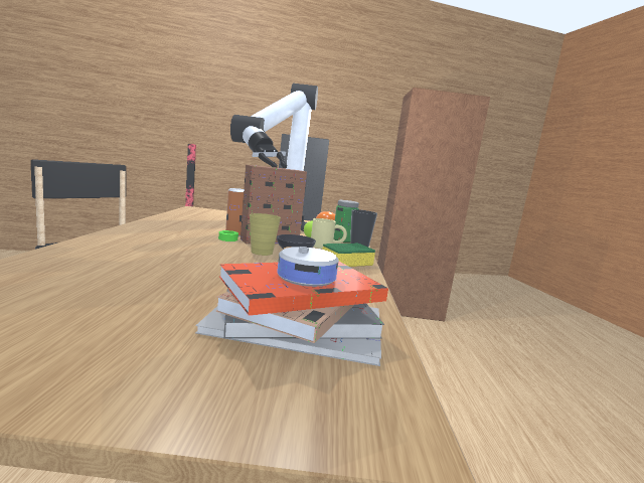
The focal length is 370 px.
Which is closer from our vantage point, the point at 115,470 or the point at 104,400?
the point at 115,470

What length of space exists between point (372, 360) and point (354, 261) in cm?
44.2

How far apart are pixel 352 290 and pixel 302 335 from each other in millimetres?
102

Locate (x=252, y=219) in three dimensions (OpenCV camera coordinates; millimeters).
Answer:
(-167, -52, 871)

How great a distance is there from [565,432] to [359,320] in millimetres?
1598

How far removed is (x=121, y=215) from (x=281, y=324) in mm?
1883

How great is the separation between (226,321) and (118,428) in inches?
6.40

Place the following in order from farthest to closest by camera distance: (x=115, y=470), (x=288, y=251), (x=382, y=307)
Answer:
1. (x=382, y=307)
2. (x=288, y=251)
3. (x=115, y=470)

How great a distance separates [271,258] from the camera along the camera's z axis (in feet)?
2.870

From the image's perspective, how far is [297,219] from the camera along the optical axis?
3.392 feet

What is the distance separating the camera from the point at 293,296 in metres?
0.447

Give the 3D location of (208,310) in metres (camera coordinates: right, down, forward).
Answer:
(-0.170, 0.104, 0.550)

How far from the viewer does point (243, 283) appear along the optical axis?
0.469 m

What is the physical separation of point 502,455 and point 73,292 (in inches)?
59.83

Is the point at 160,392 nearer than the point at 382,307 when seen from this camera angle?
Yes

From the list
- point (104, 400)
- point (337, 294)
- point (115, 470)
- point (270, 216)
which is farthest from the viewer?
point (270, 216)

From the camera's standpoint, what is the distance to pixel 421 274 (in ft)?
8.247

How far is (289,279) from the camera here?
488 mm

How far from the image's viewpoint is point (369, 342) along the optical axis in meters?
0.485

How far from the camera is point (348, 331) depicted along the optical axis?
0.487 m

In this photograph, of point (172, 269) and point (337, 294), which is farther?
point (172, 269)

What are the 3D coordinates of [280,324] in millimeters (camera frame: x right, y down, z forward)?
(-50, 99, 437)

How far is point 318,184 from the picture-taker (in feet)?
8.565
